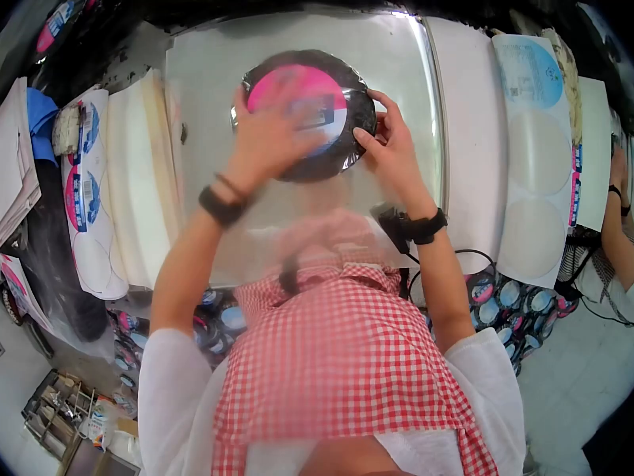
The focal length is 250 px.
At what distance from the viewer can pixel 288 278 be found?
0.377 m

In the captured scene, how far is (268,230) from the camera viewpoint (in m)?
0.541

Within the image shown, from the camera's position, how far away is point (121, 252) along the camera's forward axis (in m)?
0.397

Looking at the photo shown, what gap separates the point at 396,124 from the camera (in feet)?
0.913

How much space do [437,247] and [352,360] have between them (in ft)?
0.651

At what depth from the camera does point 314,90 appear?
280 millimetres

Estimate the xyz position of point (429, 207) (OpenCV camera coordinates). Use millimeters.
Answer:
(146, -39, 290)

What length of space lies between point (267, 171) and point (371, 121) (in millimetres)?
158

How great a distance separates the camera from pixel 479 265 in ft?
1.296

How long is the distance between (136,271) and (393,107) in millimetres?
559

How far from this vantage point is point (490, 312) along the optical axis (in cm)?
109.6

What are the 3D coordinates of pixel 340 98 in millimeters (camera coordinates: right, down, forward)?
(33, -185, 287)

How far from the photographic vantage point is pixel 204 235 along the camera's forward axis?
0.271 meters

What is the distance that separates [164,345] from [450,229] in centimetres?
46.4

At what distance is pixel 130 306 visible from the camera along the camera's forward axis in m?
0.577

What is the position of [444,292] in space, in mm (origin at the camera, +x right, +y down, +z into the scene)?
(177, 74, 298)

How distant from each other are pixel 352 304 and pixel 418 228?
0.150 meters
